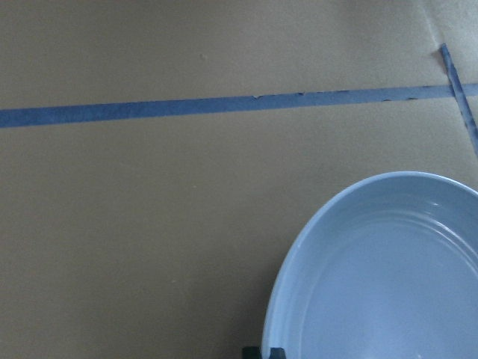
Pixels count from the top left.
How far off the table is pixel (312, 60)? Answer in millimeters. 0 millimeters
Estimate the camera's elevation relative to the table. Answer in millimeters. 184 millimeters
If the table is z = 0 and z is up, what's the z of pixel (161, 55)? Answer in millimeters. 0 millimeters
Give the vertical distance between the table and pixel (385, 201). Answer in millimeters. 22 millimeters
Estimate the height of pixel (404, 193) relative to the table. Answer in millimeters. 25 millimeters
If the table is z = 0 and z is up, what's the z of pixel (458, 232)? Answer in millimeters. 16 millimeters
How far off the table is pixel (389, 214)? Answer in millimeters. 16 millimeters
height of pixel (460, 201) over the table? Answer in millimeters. 28 millimeters
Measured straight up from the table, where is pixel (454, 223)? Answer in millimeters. 18 millimeters
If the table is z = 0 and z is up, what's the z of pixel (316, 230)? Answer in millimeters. 21 millimeters
